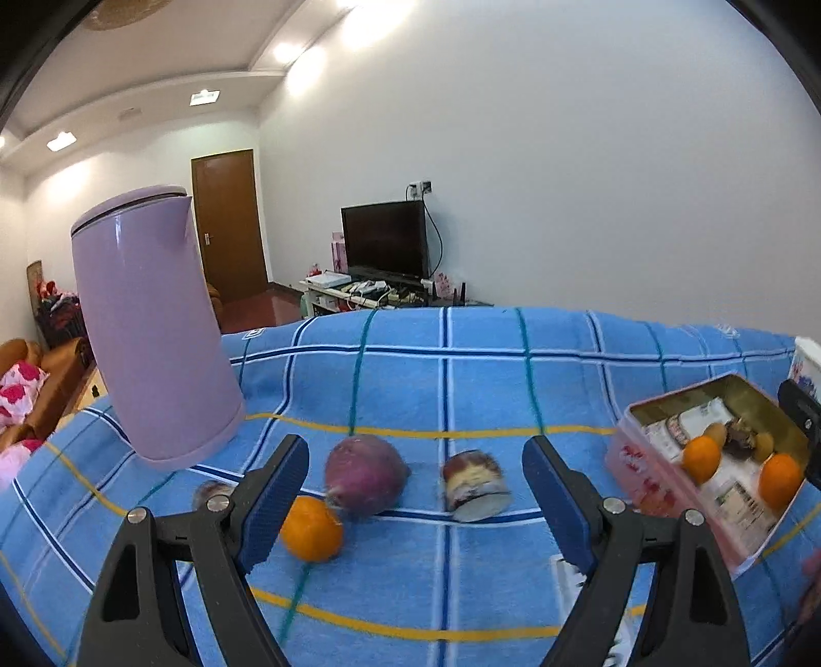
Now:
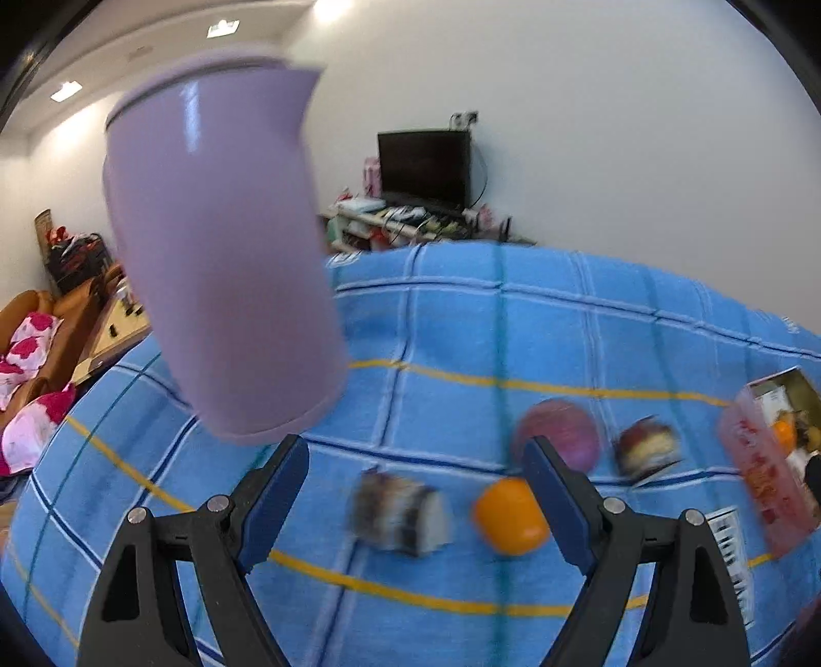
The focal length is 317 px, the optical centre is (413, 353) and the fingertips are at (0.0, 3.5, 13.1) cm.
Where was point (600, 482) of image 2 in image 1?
[417, 514]
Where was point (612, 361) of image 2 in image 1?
[467, 404]
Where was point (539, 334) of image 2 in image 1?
[392, 385]
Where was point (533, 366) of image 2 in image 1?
[384, 413]
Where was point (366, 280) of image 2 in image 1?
[265, 350]
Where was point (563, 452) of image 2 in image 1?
[341, 478]
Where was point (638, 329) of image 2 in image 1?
[504, 369]
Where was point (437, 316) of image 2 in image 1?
[308, 376]
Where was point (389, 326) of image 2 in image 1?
[276, 385]
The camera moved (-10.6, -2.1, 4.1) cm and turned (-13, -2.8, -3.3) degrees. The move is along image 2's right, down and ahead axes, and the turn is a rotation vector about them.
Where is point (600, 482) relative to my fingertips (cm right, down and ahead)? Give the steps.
Same point in image 1: (417, 514)
Lens distortion: too large to triangulate
Depth by eye ≈ 16.0 cm
Right of the camera ≈ 11.6 cm
Down from the camera ≈ 8.0 cm
From the fingertips = (right, down, depth) - fingertips = (11.6, 8.0, 16.0) - (0.0, 3.5, 13.1) = (11.6, 4.5, 2.9) cm
Would closing now pinch that exact spot? no
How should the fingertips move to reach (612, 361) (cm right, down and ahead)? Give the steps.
Same point in image 1: (467, 404)
Lens distortion: too large to triangulate
Depth by eye ≈ 22.1 cm
Right of the camera ≈ 16.2 cm
Down from the camera ≈ 0.7 cm
From the fingertips = (right, down, depth) - fingertips = (16.2, 0.7, 22.1) - (0.0, 3.5, 13.1) = (16.2, -2.8, 9.0) cm
Would closing now pinch that exact spot? no
